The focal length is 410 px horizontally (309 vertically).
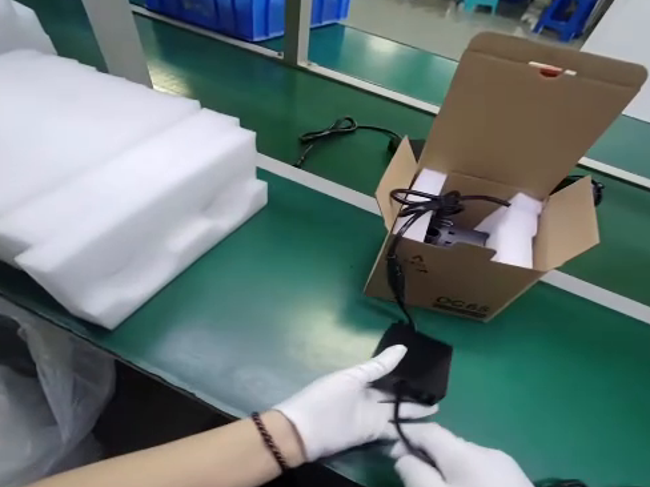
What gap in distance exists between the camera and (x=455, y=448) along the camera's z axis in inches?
10.43

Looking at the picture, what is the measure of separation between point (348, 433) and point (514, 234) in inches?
11.59

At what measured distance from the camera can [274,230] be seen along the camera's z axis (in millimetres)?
645

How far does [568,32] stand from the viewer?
147.74 inches

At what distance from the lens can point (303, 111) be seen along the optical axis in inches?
42.46

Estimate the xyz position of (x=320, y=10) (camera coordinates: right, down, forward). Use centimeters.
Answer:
(-0.5, -80.3, 119.5)

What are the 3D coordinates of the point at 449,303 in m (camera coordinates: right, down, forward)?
(0.145, 0.093, 0.461)

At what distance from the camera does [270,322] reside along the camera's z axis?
0.601 m

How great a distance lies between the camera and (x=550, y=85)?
36.9 cm

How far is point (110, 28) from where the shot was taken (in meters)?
0.644

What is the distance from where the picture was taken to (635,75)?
34.0 centimetres

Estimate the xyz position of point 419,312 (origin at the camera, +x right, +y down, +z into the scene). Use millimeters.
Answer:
(115, 112, 485)

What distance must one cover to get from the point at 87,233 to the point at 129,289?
90 millimetres

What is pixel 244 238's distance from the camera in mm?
642
